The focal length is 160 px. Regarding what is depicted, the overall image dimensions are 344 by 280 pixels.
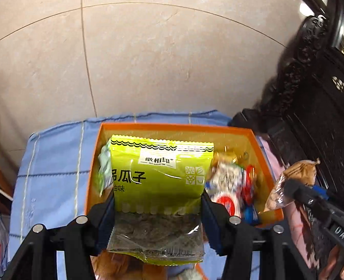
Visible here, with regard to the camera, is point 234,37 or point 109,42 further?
point 234,37

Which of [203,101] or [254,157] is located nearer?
[254,157]

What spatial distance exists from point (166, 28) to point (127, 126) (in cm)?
20.8

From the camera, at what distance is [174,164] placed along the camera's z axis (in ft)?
0.322

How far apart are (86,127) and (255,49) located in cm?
49.0

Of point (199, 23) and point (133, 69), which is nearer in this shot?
point (199, 23)

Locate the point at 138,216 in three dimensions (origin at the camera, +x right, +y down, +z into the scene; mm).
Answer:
(-24, 58, 106)

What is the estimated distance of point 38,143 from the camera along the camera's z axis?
0.330 metres

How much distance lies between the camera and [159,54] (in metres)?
0.295

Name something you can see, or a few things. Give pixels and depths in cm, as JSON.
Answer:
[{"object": "orange box", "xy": [261, 162], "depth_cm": 29.2}, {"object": "green seed packet", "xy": [159, 177], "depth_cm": 9.8}]

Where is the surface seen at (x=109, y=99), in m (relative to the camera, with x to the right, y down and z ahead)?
(-0.151, -0.102, 0.353)

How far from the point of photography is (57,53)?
22.0 cm

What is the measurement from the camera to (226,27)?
259mm

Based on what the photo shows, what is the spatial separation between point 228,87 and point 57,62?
0.424m

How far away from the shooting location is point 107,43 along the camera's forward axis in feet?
0.805

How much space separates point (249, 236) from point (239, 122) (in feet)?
1.237

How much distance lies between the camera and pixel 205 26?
0.255 m

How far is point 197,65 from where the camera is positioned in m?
0.333
